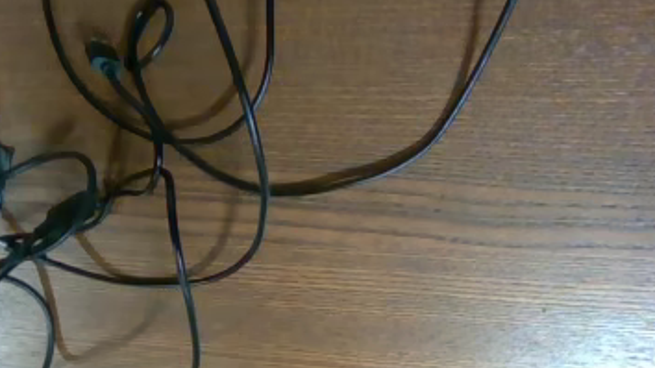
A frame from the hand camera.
point (130, 132) observed depth - 302 mm
camera depth of point (633, 121) - 286 mm
point (626, 185) z distance from camera - 292 mm
point (541, 198) depth - 295 mm
sensor-to-point (622, 67) distance - 282 mm
depth reading for point (531, 208) - 296 mm
